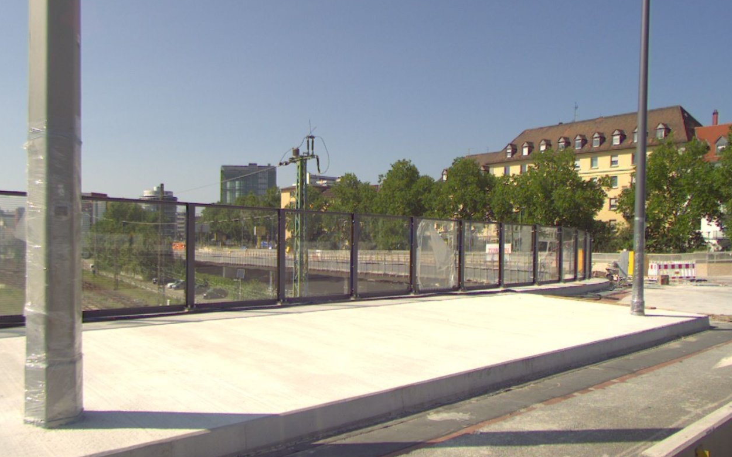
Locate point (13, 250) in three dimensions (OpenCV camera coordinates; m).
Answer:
(-5.17, 0.31, 8.08)

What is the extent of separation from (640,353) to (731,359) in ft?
3.67

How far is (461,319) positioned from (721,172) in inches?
2689

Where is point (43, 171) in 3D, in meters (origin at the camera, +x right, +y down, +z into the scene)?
(-2.32, -0.40, 3.98)

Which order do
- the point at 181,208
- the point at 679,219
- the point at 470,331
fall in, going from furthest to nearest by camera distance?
the point at 679,219 > the point at 181,208 > the point at 470,331

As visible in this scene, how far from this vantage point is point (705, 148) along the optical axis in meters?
73.6

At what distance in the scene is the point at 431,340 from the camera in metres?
7.97

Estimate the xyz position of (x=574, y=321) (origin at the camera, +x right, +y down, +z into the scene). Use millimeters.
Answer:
(3604, 1570, 10500)

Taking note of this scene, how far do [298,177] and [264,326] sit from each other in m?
18.2

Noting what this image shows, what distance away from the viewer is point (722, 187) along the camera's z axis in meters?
72.2

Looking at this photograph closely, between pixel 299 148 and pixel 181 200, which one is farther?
pixel 299 148

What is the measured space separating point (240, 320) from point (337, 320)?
5.11 ft

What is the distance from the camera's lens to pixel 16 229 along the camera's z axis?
7781 mm

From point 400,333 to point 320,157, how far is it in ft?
58.8

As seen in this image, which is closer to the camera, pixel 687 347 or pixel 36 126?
pixel 36 126

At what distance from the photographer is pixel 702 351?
9.44m

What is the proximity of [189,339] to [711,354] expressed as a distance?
7.36m

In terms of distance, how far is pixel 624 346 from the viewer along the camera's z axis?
9.34 metres

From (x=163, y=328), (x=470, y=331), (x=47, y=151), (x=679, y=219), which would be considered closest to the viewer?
(x=47, y=151)

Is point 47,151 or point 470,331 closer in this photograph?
point 47,151

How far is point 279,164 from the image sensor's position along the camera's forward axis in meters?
27.8

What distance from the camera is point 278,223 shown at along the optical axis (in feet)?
36.6

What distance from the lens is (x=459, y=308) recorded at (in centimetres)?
1148
